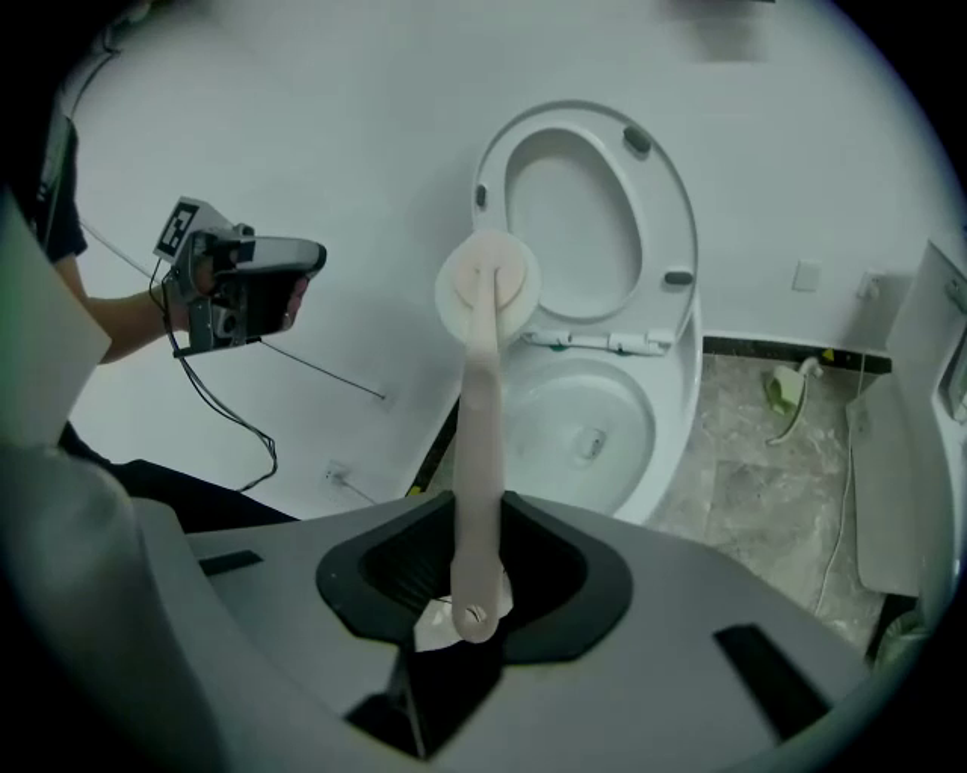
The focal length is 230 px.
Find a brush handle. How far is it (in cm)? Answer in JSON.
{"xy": [475, 569], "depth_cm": 9.6}
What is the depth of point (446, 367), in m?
1.05
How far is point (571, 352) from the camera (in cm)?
46.3
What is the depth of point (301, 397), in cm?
62.6
